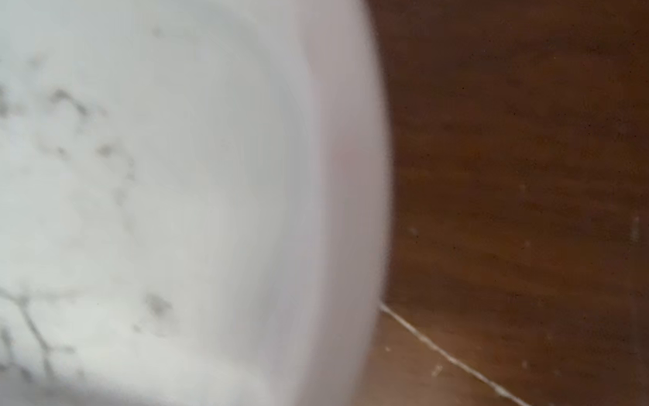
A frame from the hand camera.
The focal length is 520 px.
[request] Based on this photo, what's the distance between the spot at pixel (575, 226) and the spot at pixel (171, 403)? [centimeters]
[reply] 9.0 cm
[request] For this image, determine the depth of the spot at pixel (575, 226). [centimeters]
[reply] 10.6 cm
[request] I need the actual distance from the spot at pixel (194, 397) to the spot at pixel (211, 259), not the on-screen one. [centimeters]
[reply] 3.1 cm
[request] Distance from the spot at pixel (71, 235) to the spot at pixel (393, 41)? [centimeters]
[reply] 7.5 cm
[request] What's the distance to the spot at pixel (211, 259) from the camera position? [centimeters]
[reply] 10.4 cm
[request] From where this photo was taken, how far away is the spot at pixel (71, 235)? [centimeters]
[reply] 10.6 cm
